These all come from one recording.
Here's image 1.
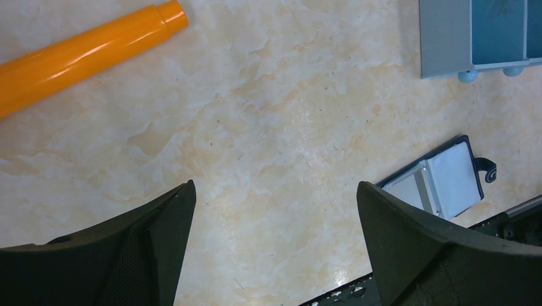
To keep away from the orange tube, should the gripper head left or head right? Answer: right
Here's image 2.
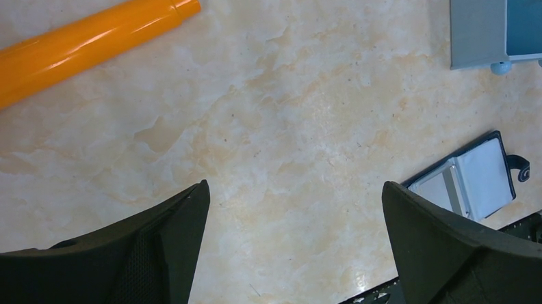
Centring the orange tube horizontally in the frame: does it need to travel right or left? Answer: right
